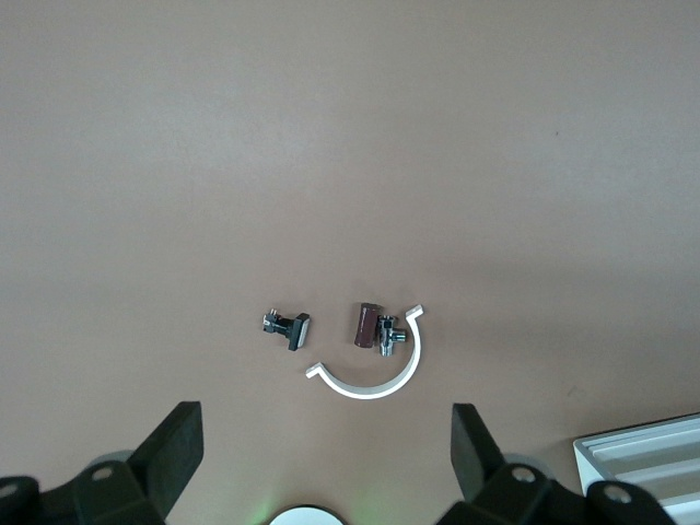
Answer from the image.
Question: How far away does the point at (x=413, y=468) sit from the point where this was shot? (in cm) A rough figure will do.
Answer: approx. 67 cm

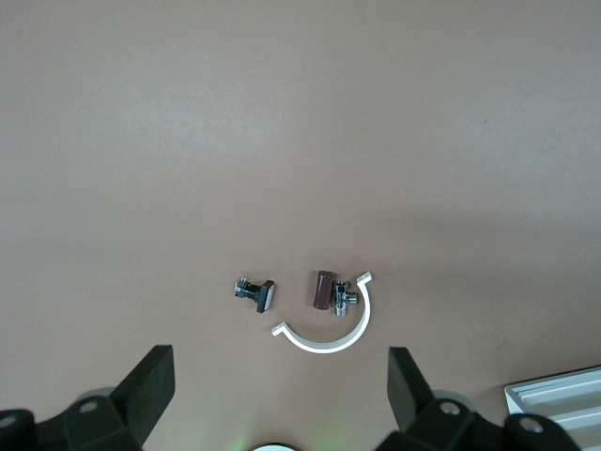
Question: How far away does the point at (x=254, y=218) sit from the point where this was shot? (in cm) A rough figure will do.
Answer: approx. 62 cm

